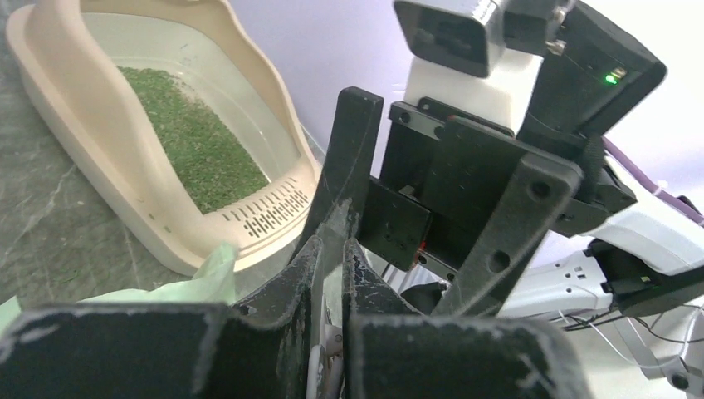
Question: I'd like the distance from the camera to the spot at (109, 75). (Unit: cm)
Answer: 31.8

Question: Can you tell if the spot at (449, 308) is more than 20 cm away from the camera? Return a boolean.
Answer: False

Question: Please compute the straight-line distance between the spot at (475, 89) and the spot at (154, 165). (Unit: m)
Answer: 0.298

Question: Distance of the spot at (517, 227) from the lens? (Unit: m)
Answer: 0.142

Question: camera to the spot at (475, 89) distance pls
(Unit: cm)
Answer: 16.1

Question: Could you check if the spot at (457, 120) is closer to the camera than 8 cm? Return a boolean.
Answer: False

